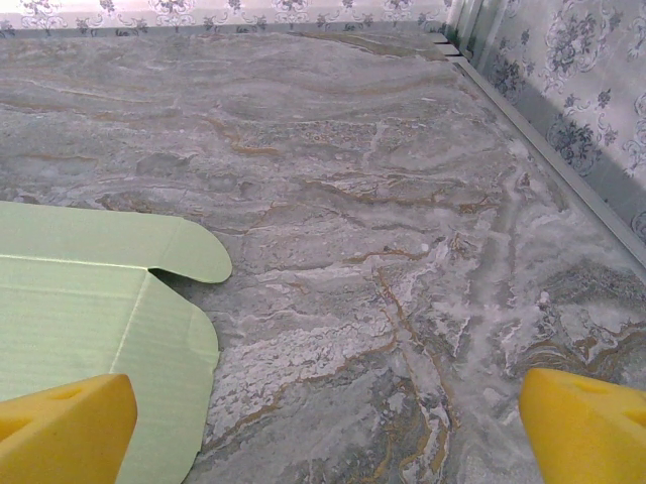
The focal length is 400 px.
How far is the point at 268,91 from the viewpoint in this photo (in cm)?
30.7

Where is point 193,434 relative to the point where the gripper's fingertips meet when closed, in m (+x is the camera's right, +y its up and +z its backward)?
(-0.050, -0.036, -0.052)

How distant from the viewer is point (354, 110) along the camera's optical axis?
29.8 cm

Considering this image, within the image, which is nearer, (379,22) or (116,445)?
(116,445)

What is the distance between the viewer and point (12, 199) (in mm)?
216

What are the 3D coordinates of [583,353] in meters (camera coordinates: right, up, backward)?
(0.118, -0.051, -0.178)

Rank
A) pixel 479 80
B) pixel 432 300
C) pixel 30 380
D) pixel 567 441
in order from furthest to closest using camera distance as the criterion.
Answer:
pixel 479 80
pixel 432 300
pixel 30 380
pixel 567 441

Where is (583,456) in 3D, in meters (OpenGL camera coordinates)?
(0.049, -0.040, -0.073)

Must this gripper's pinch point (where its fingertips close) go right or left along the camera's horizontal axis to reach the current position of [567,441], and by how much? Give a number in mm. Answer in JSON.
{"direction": "right", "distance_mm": 47}

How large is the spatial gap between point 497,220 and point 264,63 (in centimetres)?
23.3

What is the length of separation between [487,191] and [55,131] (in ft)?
0.93

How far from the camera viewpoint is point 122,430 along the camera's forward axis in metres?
0.09

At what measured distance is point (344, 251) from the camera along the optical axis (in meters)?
0.21

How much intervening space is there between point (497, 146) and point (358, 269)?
6.11 inches

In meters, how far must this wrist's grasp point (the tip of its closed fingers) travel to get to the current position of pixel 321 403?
0.07

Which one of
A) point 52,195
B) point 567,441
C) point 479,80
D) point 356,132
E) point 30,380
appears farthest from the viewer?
point 479,80

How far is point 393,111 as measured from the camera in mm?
300

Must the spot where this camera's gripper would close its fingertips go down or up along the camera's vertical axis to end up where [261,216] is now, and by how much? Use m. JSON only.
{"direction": "up", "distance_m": 0.050}

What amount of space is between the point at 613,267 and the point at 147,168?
27.3 centimetres

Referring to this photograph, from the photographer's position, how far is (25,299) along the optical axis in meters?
0.16

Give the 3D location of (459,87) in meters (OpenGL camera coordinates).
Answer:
(0.115, 0.132, -0.332)

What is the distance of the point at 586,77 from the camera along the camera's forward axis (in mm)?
328

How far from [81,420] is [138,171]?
0.625 feet

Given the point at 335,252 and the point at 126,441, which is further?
the point at 335,252

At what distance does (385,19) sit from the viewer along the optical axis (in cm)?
42.7

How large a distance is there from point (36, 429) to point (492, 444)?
0.15 m
